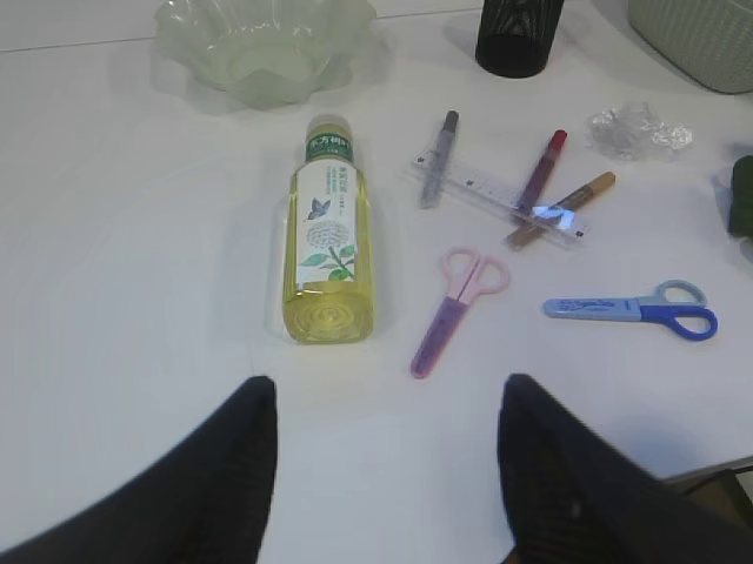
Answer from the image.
Along the camera axes (x right, y down, z forward), how far is the yellow bottle from the camera in each direction? Give signed values in cm. (-3.2, 2.9, 37.1)
Find x, y, z, in cm, such that the pink scissors is at the fingertip point plus (x, y, z) along the camera axes x right, y down, z forward. (6.6, -1.7, 32.1)
